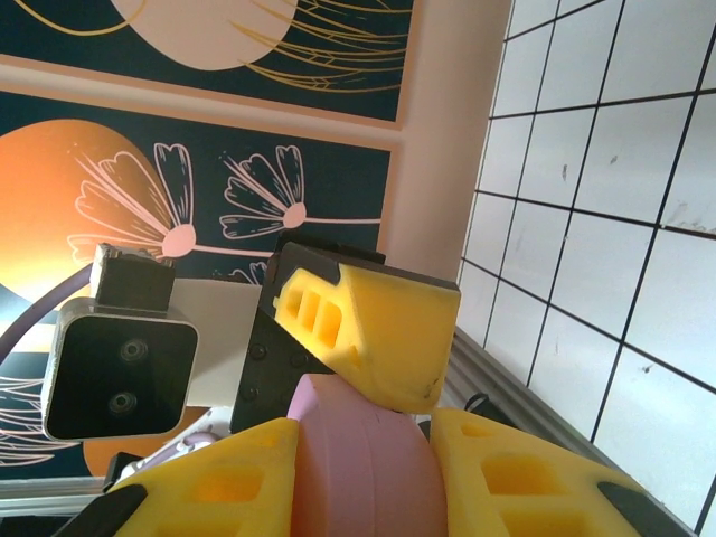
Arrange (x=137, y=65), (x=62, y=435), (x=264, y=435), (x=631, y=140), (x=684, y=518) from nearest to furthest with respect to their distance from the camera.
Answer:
(x=264, y=435)
(x=62, y=435)
(x=684, y=518)
(x=631, y=140)
(x=137, y=65)

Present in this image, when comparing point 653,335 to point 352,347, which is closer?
point 352,347

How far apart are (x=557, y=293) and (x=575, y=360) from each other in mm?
71

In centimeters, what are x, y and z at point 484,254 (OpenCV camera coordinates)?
(17.3, -2.5, 59.9)

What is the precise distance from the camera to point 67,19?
0.551 metres

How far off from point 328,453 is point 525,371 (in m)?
0.470

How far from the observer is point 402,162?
2.234ft

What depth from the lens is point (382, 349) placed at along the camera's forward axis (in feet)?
0.295

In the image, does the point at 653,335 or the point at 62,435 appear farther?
the point at 653,335

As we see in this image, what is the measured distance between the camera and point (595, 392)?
0.396 meters

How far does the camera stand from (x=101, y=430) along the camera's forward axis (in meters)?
0.145

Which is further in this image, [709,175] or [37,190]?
[37,190]

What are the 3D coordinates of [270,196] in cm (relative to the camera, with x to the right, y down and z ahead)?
(-12.9, -11.3, 65.3)

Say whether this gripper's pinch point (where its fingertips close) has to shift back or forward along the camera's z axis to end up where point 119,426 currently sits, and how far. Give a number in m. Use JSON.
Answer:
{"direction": "forward", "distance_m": 0.055}

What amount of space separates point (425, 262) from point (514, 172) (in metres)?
0.225

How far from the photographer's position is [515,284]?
0.526 metres

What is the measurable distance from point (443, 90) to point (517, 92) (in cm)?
14.2

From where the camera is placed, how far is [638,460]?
0.349 metres

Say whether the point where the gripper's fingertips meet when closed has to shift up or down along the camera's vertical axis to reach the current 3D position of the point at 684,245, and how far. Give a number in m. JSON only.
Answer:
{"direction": "up", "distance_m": 0.055}

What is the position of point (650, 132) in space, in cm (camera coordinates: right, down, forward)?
(24.1, -11.6, 36.0)

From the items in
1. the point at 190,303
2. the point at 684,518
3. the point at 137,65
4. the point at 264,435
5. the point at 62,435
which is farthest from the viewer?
the point at 137,65

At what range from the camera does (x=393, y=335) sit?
9.0cm

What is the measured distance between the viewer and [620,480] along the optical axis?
2.45 inches

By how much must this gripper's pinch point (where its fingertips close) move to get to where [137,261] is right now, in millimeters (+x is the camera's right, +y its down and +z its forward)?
(-79, -39, 61)

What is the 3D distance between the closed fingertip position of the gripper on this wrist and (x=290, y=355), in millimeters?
87

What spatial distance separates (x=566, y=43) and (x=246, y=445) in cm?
53.8

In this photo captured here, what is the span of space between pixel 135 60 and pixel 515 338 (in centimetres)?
59.8
